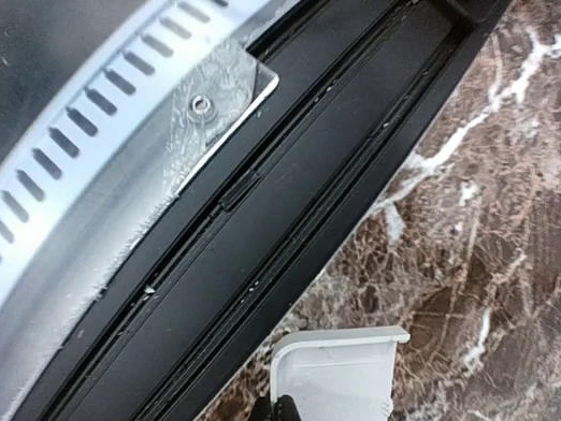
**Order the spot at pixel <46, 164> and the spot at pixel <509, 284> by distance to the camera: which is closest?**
The spot at pixel <46, 164>

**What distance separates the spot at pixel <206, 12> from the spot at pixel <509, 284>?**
Approx. 0.184 m

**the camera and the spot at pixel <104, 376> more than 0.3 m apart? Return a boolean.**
False

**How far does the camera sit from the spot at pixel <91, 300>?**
Approx. 0.122 m

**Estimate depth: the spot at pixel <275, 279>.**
Approx. 0.135 m

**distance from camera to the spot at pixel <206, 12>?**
Approx. 0.139 m

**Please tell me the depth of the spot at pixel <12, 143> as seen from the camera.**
Approx. 0.122 m

